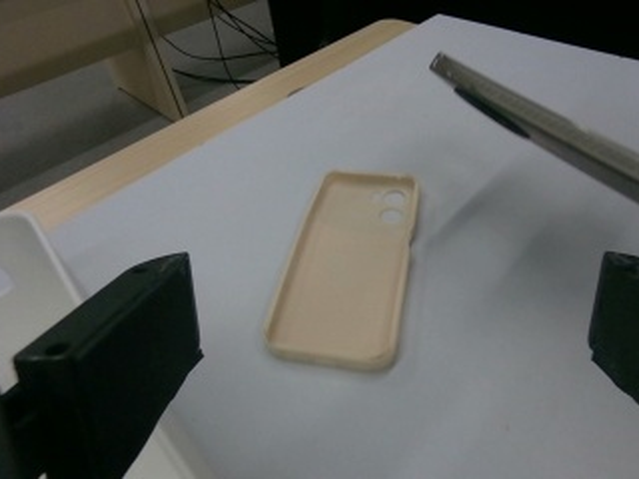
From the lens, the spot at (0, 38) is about 130.1 centimeters away.
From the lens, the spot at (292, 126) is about 43.9 centimeters away.
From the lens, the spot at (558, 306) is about 26.1 centimeters away.
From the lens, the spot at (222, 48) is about 212.4 centimeters away.
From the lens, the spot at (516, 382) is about 23.2 centimeters away.
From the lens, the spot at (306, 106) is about 46.3 centimeters away.
